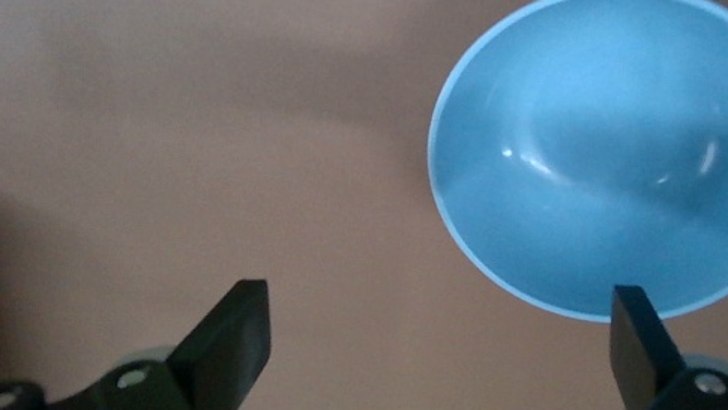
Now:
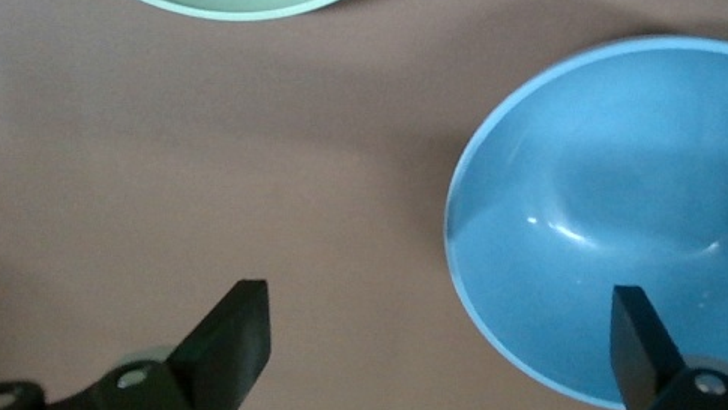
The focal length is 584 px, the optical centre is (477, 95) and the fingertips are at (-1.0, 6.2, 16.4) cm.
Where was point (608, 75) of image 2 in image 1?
[571, 20]
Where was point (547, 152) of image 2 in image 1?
[519, 95]
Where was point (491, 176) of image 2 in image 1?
[468, 114]
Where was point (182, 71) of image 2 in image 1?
[202, 36]
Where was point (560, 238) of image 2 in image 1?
[533, 170]
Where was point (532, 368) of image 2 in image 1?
[516, 288]
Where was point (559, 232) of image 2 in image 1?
[532, 165]
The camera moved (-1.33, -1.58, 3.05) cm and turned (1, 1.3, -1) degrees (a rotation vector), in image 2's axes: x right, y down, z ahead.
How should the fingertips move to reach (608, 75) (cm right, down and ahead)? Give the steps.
Same point in image 1: (571, 20)
Lens distortion: small
Corrected for the turn = (571, 20) rotated by (-1, -1.3, 1) degrees = (558, 32)
Shift in x = 558 - 608 = -50 px
Pixels from centre = 558 - 477 = 81 px
Depth = (focal length * move right - pixels from centre * move ahead) / shift = (584 * (-1.33) - 81 * 3.05) / (-50) = (-776.72 - 247.05) / (-50) = -1023.77 / (-50) = 20.5 cm
Right of the camera = (x - centre x) * depth / focal length = (608 - 477) * 20.5 / 584 = 4.6 cm
Down from the camera = (y - centre y) * depth / focal length = (75 - 95) * 20.5 / 584 = -0.7 cm
From the fingertips = (right, down, depth) - fingertips = (4.6, -0.7, 20.5) - (-1.0, 6.2, 16.4) = (5.6, -6.9, 4.1) cm
Between the fingers? no
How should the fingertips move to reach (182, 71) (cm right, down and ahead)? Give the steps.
Same point in image 1: (202, 36)
Lens distortion: small
Corrected for the turn = (202, 36) rotated by (-1, -1.3, 1) degrees = (187, 41)
Shift in y = 41 - 71 = -30 px
Pixels from centre = 41 - 95 = -54 px
Depth = (focal length * move down - pixels from centre * move ahead) / shift = (584 * (-1.58) - (-54) * 3.05) / (-30) = (-922.72 - (-164.7)) / (-30) = -758.02 / (-30) = 25.3 cm
Right of the camera = (x - centre x) * depth / focal length = (182 - 477) * 25.3 / 584 = -12.8 cm
Down from the camera = (y - centre y) * depth / focal length = (71 - 95) * 25.3 / 584 = -1.0 cm
From the fingertips = (right, down, depth) - fingertips = (-12.8, -1.0, 25.3) - (-1.0, 6.2, 16.4) = (-11.8, -7.2, 8.9) cm
Between the fingers? no
